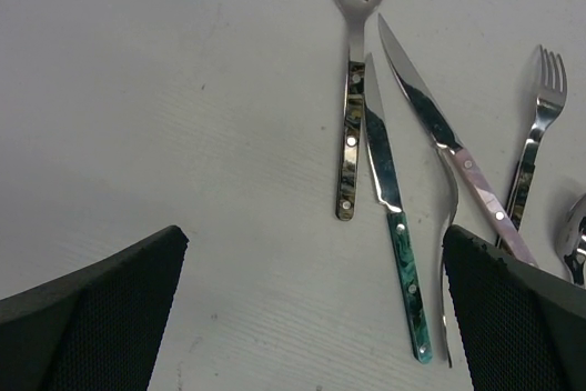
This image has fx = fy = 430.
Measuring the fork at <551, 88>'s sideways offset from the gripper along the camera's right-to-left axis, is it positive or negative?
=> negative
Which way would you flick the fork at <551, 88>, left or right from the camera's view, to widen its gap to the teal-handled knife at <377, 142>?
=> right
